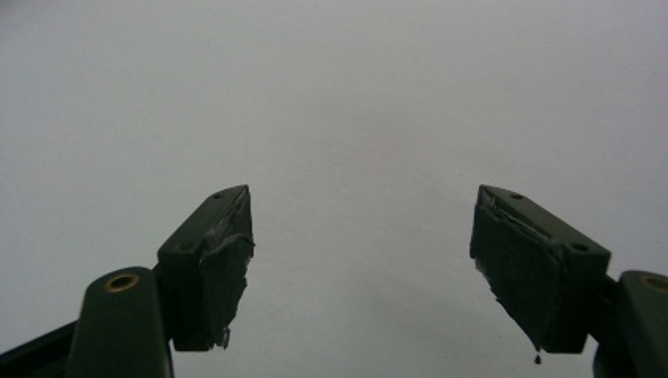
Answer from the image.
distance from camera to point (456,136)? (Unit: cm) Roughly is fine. 18 centimetres
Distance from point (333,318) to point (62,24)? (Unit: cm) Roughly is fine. 30 centimetres
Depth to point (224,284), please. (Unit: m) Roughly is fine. 0.07 metres
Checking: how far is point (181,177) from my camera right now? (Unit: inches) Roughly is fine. 7 inches
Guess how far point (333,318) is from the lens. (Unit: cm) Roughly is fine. 14 centimetres
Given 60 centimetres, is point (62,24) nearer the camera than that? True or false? true
